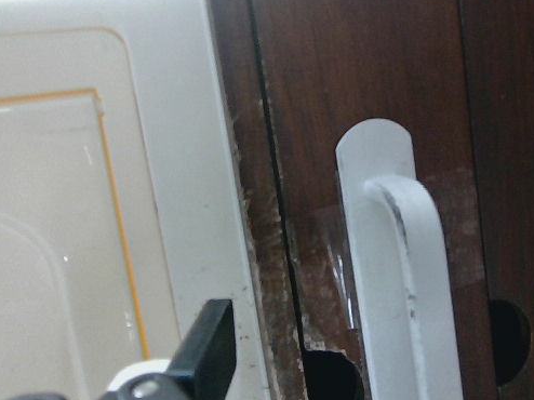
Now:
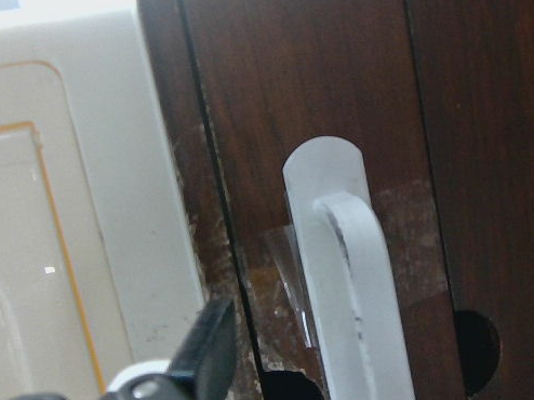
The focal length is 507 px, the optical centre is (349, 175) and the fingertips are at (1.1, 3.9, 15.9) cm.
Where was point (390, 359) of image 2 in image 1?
[440, 338]
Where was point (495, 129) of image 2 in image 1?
out of view
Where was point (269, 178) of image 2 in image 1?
[322, 157]
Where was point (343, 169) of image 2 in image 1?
[393, 152]
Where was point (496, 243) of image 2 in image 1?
[532, 235]
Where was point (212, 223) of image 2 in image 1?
[265, 199]
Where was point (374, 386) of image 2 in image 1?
[423, 365]
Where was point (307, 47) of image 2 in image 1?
[363, 29]
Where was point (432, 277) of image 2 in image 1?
[471, 265]
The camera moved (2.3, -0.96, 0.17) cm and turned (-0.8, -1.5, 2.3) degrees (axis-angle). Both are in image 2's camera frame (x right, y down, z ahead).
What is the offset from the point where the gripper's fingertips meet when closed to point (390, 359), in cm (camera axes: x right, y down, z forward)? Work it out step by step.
In image 1: (440, 338)
Lens distortion: small
With the camera's turn undone = (440, 338) rotated by (0.8, 1.5, -2.3) degrees = (460, 327)
Disparity in x = 460 - 390 = 70 px
Pixels from centre = 460 - 349 = 111 px
Depth = (focal length × move right - pixels from centre × move ahead) / disparity = (507 × 2.3 - 111 × 0.17) / 70 = (1166.1 - 18.87) / 70 = 1147.23 / 70 = 16.4 cm
Right of the camera = (x - centre x) × depth / focal length = (390 - 349) × 16.4 / 507 = 1.3 cm
Down from the camera = (y - centre y) × depth / focal length = (359 - 175) × 16.4 / 507 = 6.0 cm
Offset = (right, down, depth) - fingertips = (1.3, 6.0, 16.4) - (1.1, 3.9, 15.9) = (0.2, 2.1, 0.5) cm
Is that point where the fingertips would close? no
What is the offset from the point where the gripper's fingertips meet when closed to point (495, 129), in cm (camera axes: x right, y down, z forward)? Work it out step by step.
In image 1: out of view, so can't triangulate
Estimated depth ≈ 20.7 cm
Right of the camera = (x - centre x) × depth / focal length = (495 - 349) × 20.7 / 507 = 6.0 cm
Down from the camera = (y - centre y) × depth / focal length = (129 - 175) × 20.7 / 507 = -1.9 cm
Offset = (right, down, depth) - fingertips = (6.0, -1.9, 20.7) - (1.1, 3.9, 15.9) = (4.9, -5.8, 4.8) cm
Is that point where the fingertips would close? no
